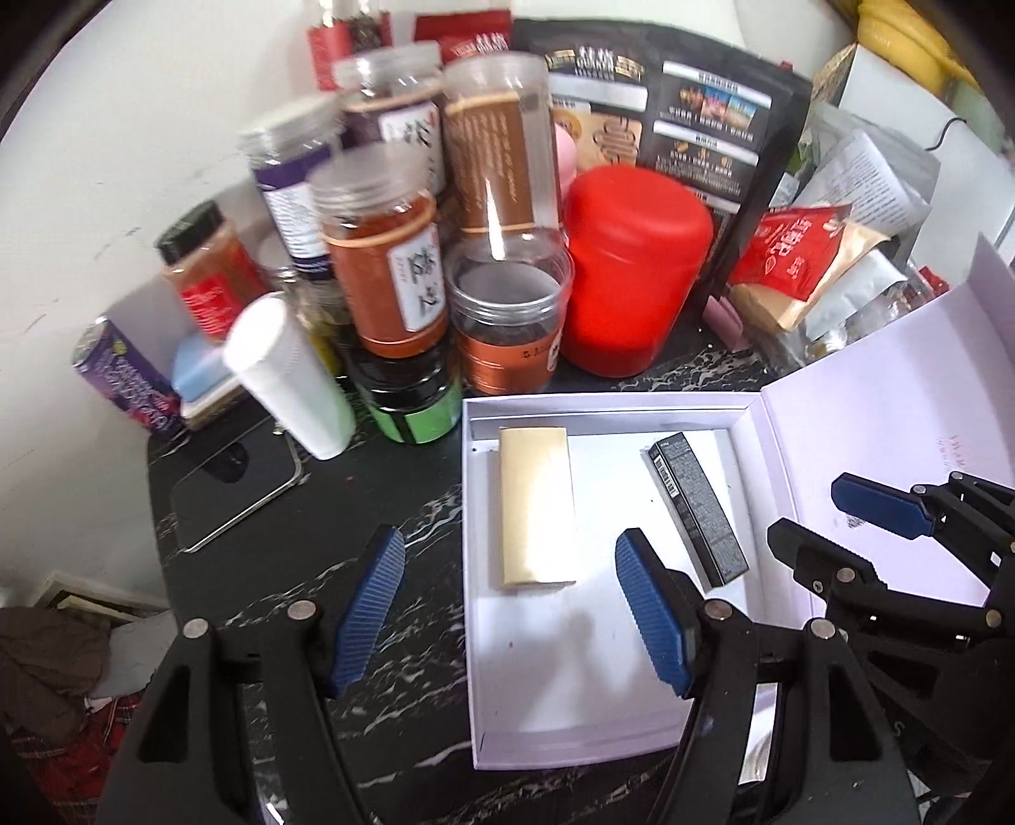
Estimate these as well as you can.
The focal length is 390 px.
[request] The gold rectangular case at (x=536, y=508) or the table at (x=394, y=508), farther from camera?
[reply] table
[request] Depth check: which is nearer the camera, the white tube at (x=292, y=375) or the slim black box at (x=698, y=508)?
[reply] white tube
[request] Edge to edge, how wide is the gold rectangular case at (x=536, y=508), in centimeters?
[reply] 4.4
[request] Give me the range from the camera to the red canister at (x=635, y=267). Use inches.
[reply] 8.4
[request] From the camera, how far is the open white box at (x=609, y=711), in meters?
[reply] 0.201
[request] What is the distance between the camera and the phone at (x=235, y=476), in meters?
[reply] 0.271
